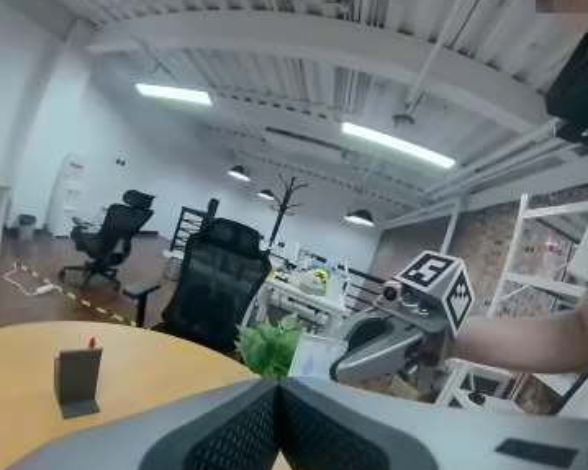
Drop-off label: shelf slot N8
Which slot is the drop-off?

The drop-off is shelf slot N8.

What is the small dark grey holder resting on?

The small dark grey holder is on the round wooden table.

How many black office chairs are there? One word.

Two

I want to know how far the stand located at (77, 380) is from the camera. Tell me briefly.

Close to 0.33 m.

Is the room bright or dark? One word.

Bright

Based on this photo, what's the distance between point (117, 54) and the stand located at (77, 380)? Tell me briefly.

About 4.54 m.

